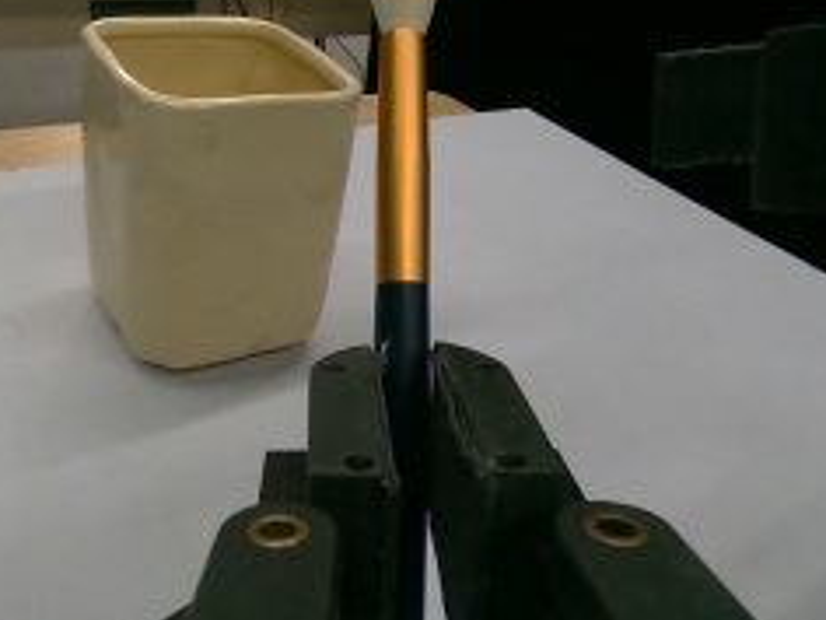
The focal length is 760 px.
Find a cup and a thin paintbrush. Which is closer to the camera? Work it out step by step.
Cup: pixel (218, 103), depth ~ 22.7 cm
Thin paintbrush: pixel (400, 159), depth ~ 9.3 cm
Depths: 9.3 < 22.7
Answer: thin paintbrush
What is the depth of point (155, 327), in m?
0.275
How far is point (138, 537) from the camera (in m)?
0.234
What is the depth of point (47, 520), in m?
0.233
